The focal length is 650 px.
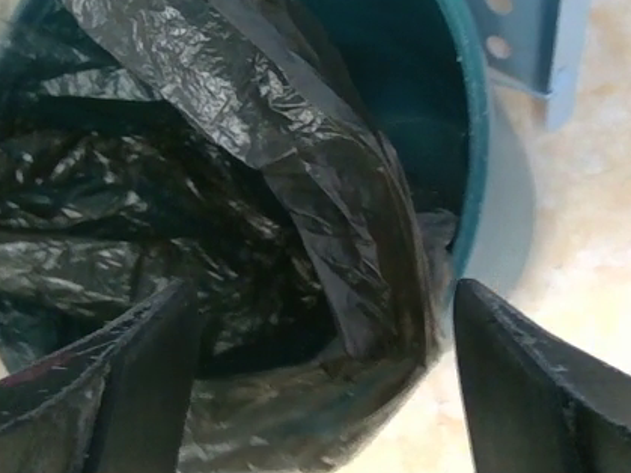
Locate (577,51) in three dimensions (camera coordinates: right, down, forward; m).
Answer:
(0.160, -0.112, 0.384)

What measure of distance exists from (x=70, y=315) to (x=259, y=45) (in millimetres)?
182

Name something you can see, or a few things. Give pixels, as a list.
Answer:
- bin (426,44)

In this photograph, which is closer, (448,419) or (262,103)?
(448,419)

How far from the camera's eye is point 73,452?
60 mm

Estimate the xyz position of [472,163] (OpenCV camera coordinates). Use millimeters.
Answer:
(49, -23, 200)

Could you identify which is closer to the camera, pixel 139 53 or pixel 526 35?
pixel 139 53

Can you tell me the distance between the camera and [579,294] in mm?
438

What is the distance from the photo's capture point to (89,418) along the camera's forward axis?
0.074 m

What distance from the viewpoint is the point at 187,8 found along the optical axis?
173mm

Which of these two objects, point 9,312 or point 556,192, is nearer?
point 9,312

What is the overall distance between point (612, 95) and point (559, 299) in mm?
145

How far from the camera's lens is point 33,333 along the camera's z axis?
0.298 meters

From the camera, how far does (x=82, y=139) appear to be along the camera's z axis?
307mm

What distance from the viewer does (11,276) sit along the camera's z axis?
11.70 inches

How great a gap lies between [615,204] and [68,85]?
0.345 m

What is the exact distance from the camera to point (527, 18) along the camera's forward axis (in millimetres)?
389
